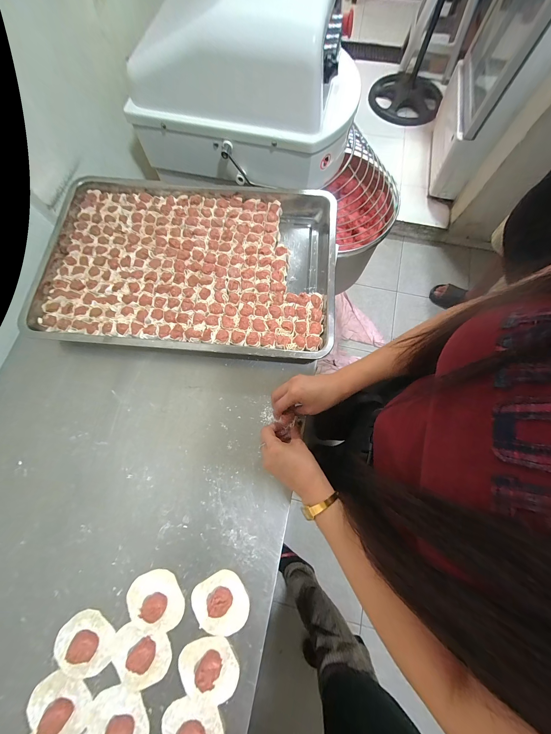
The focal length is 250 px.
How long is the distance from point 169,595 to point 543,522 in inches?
19.27

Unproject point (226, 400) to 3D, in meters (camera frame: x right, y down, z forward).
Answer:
(-0.094, 0.064, 0.475)

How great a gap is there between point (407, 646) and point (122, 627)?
0.409 meters

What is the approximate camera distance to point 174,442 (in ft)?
1.487

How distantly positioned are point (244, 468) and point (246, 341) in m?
0.231

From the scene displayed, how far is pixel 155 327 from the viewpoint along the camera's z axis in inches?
18.98

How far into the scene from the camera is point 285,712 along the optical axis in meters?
1.036

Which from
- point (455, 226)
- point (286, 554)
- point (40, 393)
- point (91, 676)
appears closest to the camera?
point (91, 676)

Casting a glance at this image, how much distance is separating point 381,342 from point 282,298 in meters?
1.037

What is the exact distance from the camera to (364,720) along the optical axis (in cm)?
50.4

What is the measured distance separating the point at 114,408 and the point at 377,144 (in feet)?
6.721

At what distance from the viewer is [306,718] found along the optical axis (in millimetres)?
1050

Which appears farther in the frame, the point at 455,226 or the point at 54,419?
the point at 455,226

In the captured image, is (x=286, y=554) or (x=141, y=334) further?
(x=286, y=554)

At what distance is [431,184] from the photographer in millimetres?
1432

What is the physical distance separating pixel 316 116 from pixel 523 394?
70.3cm

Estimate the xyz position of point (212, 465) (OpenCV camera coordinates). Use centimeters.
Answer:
(-11.1, 17.5, 44.5)

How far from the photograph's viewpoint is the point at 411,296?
1425 mm

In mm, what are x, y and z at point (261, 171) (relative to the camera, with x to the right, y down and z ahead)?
(-36, -499, 637)

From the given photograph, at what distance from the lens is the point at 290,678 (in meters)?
1.038

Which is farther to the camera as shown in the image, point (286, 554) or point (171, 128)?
point (286, 554)

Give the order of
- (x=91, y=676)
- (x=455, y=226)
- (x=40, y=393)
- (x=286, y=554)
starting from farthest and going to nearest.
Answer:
(x=455, y=226) → (x=286, y=554) → (x=40, y=393) → (x=91, y=676)

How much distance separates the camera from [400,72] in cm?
180.2
